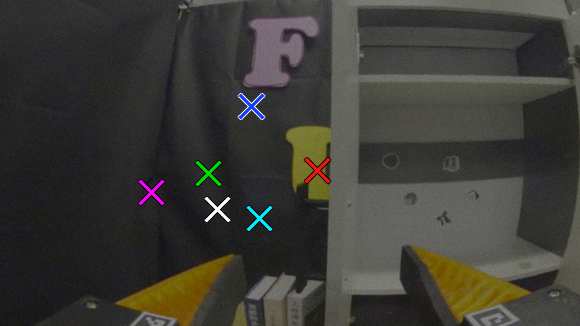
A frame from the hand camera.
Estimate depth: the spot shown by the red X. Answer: 22.5 centimeters
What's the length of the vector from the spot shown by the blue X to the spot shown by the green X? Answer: 7.5 centimeters
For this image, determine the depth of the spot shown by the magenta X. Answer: 26.0 centimeters
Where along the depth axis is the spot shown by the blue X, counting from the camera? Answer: 23.9 centimeters
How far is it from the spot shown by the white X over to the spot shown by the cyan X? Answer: 3.8 centimeters
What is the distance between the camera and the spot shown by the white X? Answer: 24.8 centimeters
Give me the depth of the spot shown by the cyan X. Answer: 23.9 centimeters
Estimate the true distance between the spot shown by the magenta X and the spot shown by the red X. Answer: 15.7 centimeters
